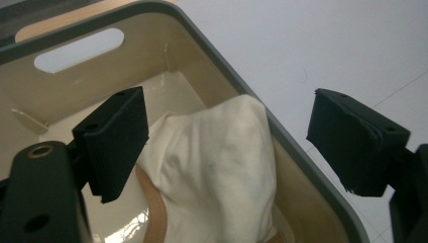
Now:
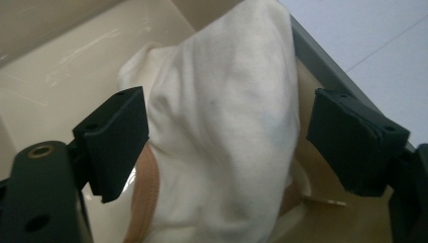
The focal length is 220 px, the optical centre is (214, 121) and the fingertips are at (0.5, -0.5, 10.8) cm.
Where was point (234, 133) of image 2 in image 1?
[224, 188]
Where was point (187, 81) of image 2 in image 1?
[194, 146]
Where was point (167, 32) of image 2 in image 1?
[182, 104]
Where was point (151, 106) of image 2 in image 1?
[165, 163]
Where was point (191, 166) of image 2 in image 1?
[193, 213]
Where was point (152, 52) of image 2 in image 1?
[169, 119]
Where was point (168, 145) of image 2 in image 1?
[175, 194]
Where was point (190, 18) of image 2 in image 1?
[201, 95]
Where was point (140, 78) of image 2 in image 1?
[158, 139]
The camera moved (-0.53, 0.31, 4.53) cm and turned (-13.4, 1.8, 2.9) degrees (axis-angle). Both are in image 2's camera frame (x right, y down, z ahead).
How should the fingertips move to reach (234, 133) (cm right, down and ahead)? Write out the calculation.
Match in image 1: (224, 188)
Lens distortion: small
With the camera's turn undone = (224, 188) rotated by (13.4, -1.8, -2.9) degrees = (219, 134)
Disparity in x = 219 - 234 = -15 px
Pixels from centre = 219 - 214 = 5 px
Depth = (focal length · move right - pixels from centre · move ahead) / disparity = (220 · (-0.53) - 5 · 4.53) / (-15) = (-116.6 - 22.65) / (-15) = -139.25 / (-15) = 9.3 cm
Right of the camera = (x - centre x) · depth / focal length = (234 - 214) · 9.3 / 220 = 0.8 cm
Down from the camera = (y - centre y) · depth / focal length = (133 - 121) · 9.3 / 220 = 0.5 cm
Offset = (right, down, depth) - fingertips = (0.8, 0.5, 9.3) - (0.5, -0.5, 10.8) = (0.3, 1.0, -1.5) cm
If I closed now, would that point be between the fingertips? yes
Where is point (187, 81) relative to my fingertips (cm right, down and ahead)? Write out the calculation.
Match in image 1: (194, 146)
Lens distortion: small
With the camera's turn undone = (194, 146) rotated by (13.4, -1.8, -2.9) degrees = (187, 95)
Disparity in y = 95 - 81 = 14 px
Pixels from centre = 95 - 121 = -26 px
Depth = (focal length · move down - pixels from centre · move ahead) / disparity = (220 · 0.31 - (-26) · 4.53) / 14 = (68.2 - (-117.78)) / 14 = 185.98 / 14 = 13.3 cm
Right of the camera = (x - centre x) · depth / focal length = (187 - 214) · 13.3 / 220 = -1.6 cm
Down from the camera = (y - centre y) · depth / focal length = (81 - 121) · 13.3 / 220 = -2.4 cm
Offset = (right, down, depth) - fingertips = (-1.6, -2.4, 13.3) - (0.5, -0.5, 10.8) = (-2.1, -1.9, 2.5) cm
If I closed now, would that point be between the fingertips? no
